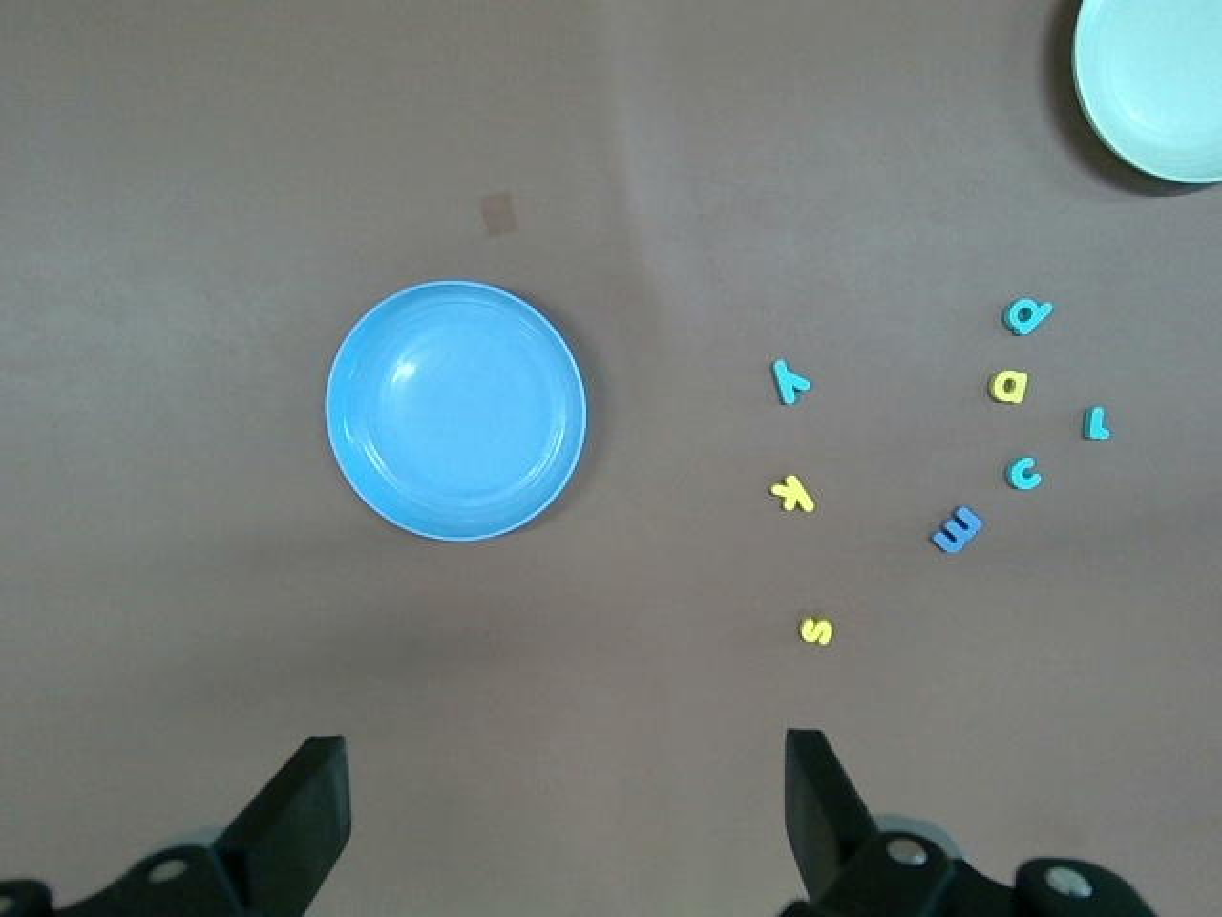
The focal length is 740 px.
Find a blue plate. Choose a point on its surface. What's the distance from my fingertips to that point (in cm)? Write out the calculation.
Where the fingertips would meet: at (570, 746), depth: about 16.4 cm
Blue plate: at (455, 396), depth: about 57.8 cm
Ahead = object depth - fingertip depth = 57.8 - 16.4 = 41.4 cm
Right of the fingertips: about -11.6 cm
Down from the fingertips: about -11.7 cm
Straight-line distance = sqrt(ahead^2 + right^2 + down^2) = sqrt(41.4^2 + (-11.6)^2 + (-11.7)^2) = 44.6 cm
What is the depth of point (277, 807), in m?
0.121
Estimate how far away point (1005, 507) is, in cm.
59.9
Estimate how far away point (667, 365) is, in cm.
58.0
